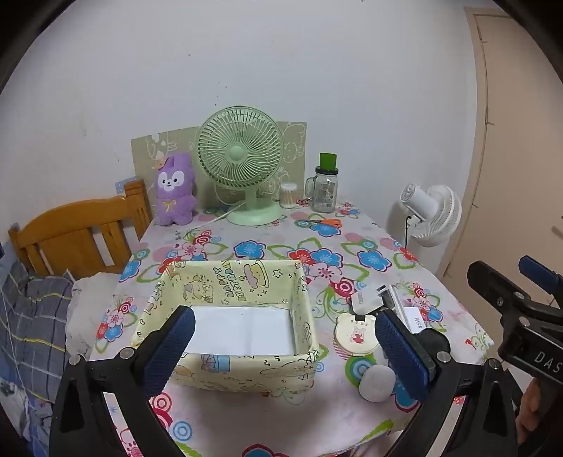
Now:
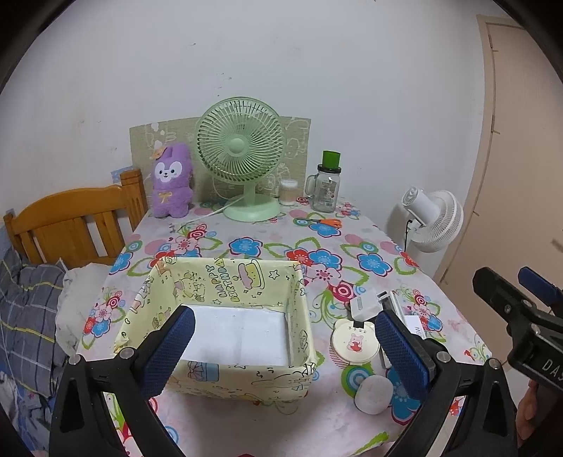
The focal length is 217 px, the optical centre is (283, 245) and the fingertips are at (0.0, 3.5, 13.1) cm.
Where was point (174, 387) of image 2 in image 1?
[187, 382]
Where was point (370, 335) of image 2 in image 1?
[372, 328]
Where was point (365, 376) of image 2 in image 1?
[368, 366]
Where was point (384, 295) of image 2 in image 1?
[383, 288]
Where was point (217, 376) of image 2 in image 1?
[228, 366]
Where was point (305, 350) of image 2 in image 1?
[309, 340]
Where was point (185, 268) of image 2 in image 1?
[194, 271]
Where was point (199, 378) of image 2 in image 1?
[212, 370]
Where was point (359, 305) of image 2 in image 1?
[360, 299]
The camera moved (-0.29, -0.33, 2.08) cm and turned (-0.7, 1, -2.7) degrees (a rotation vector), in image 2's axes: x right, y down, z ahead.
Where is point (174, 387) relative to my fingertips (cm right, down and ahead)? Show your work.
Match in image 1: (187, 382)
Lens distortion: too large to triangulate
Depth by eye ≈ 17.8 cm
Right of the camera ≈ -12.0 cm
Down from the camera ≈ 15.6 cm
From the fingertips = (right, down, depth) - fingertips = (-12.0, 15.6, 17.8) - (0.0, 3.5, 13.1) = (-12.0, 12.1, 4.7) cm
Between the fingers? no
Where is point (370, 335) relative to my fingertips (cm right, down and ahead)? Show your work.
Match in image 1: (372, 328)
Lens distortion: too large to triangulate
Depth by eye ≈ 28.7 cm
Right of the camera ≈ 13.1 cm
Down from the camera ≈ 13.5 cm
From the fingertips = (right, down, depth) - fingertips = (13.1, 13.5, 28.7) - (0.0, 3.5, 13.1) = (13.1, 10.0, 15.6) cm
Between the fingers? no
